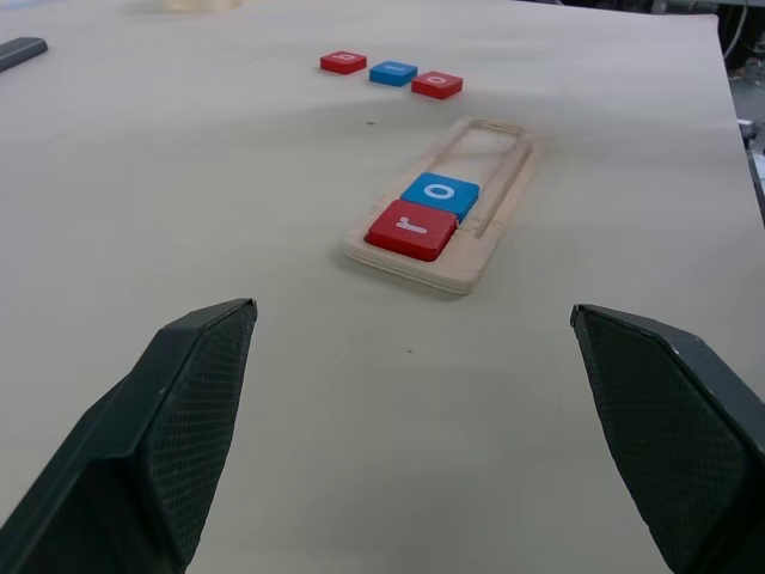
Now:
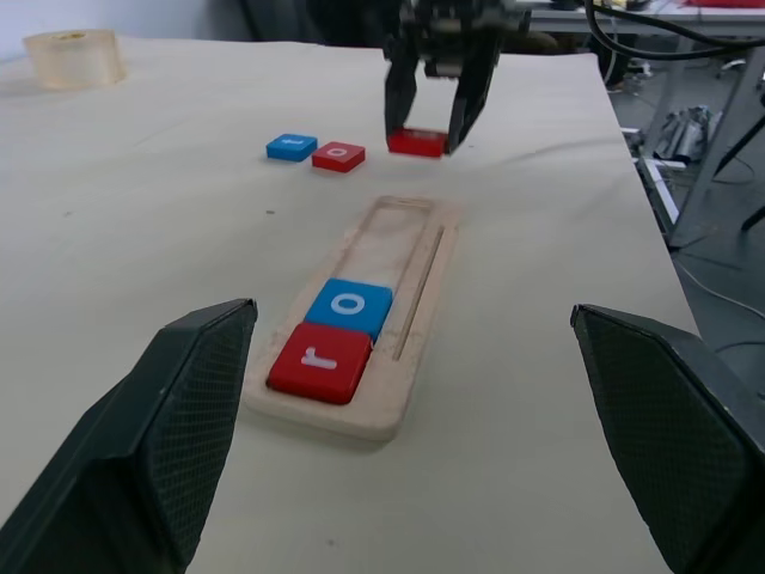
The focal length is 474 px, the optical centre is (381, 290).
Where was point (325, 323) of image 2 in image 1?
[418, 202]
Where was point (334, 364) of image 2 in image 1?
[424, 230]
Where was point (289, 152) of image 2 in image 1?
[391, 76]
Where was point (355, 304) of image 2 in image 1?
[445, 192]
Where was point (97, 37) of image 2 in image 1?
out of view
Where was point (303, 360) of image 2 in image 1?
[397, 224]
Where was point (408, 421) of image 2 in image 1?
[482, 285]
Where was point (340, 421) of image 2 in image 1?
[425, 272]
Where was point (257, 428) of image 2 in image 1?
[353, 272]
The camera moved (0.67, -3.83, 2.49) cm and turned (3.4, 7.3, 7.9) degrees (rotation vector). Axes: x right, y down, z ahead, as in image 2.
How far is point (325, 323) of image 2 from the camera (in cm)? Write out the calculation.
In image 1: (418, 202)
Lens distortion: small
With the camera's turn undone = (418, 202) rotated by (-3.4, -7.3, -7.9) degrees = (347, 231)
Disparity in y = 231 - 323 = -92 px
Pixels from centre = 231 - 290 = -59 px
Depth = (focal length · move down - pixels from centre · move ahead) / disparity = (474 · (-3.83) - (-59) · 2.49) / (-92) = (-1815.42 - (-146.91)) / (-92) = -1668.51 / (-92) = 18.1 cm
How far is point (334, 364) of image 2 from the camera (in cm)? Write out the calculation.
In image 1: (424, 230)
Lens distortion: small
With the camera's turn undone = (424, 230) rotated by (-3.4, -7.3, -7.9) degrees = (357, 257)
Disparity in y = 257 - 364 = -107 px
Pixels from centre = 257 - 290 = -33 px
Depth = (focal length · move down - pixels from centre · move ahead) / disparity = (474 · (-3.83) - (-33) · 2.49) / (-107) = (-1815.42 - (-82.17)) / (-107) = -1733.25 / (-107) = 16.2 cm
